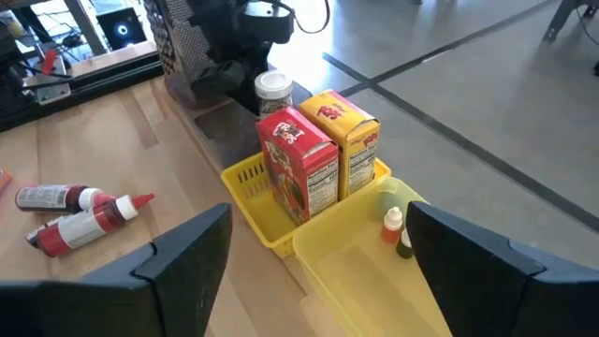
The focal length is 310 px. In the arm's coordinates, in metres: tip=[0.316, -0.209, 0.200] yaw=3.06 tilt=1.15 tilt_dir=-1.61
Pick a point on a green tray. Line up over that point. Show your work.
Green tray: pixel (346, 257)
Spot straight below the gripper: below the picture
Offset right in the picture ≈ 0.019 m
Offset up in the picture ≈ 0.093 m
Picture right, in the arm's axes = (cos(yaw), sin(yaw)) = (cos(3.06), sin(3.06)) = (-0.997, 0.082)
Picture up, in the arm's axes = (-sin(yaw), cos(yaw)) = (-0.082, -0.997)
Move = offset right × picture right + offset up × picture up = 0.019 × (-0.997, 0.082) + 0.093 × (-0.082, -0.997) = (-0.027, -0.091) m
Goal = tip + move = (0.316, -0.209) + (-0.027, -0.091) = (0.289, -0.300) m
Distance to move = √((-0.027)² + (-0.091)²) = 0.095 m
Lined up already (within 0.02 m)? 0.095 ≥ 0.02, so no
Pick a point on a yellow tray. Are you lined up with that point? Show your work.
Yellow tray: pixel (245, 191)
Spot straight below the gripper: below the picture
Offset right in the picture ≈ -0.091 m
Offset up in the picture ≈ 0.172 m
Picture right, in the arm's axes = (cos(yaw), sin(yaw)) = (cos(3.06), sin(3.06)) = (-0.997, 0.082)
Picture up, in the arm's axes = (-sin(yaw), cos(yaw)) = (-0.082, -0.997)
Move = offset right × picture right + offset up × picture up = -0.091 × (-0.997, 0.082) + 0.172 × (-0.082, -0.997) = (0.077, -0.179) m
Goal = tip + move = (0.316, -0.209) + (0.077, -0.179) = (0.393, -0.388) m
Distance to move = √(0.077² + (-0.179)²) = 0.195 m
Lined up (within 0.02 m)? 0.195 ≥ 0.02, so no
